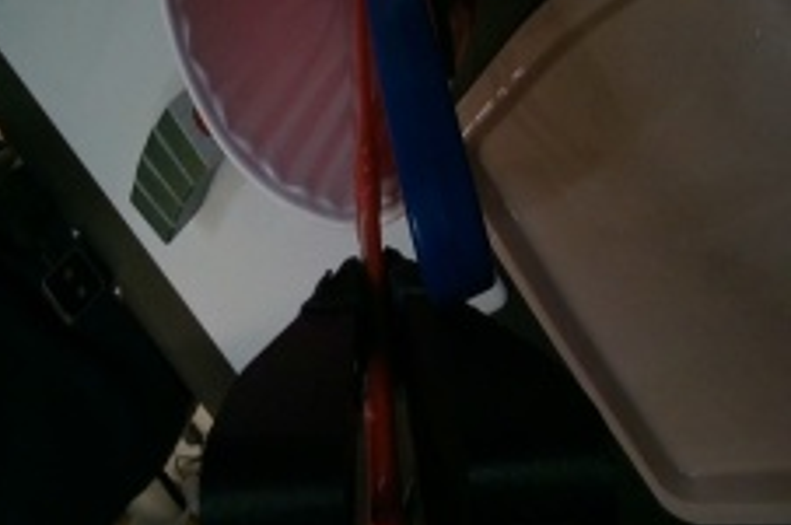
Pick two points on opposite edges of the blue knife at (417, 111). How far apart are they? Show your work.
True span ≈ 1.3 cm
Edge pixels: (387, 119), (451, 103)
Span in pixels = √((451 - 387)² + (119 - 103)²) = 66 px
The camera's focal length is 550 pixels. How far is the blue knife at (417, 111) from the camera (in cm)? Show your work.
Depth = focal length · true span / span in pixels = 550 · 1.3 / 66 = 10.8 cm
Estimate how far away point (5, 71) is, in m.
0.48
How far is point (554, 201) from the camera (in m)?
0.26
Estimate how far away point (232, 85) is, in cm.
20.1
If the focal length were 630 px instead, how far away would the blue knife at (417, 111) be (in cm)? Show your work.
Depth = focal length · true span / span in pixels = 630 · 1.3 / 66 = 12.4 cm
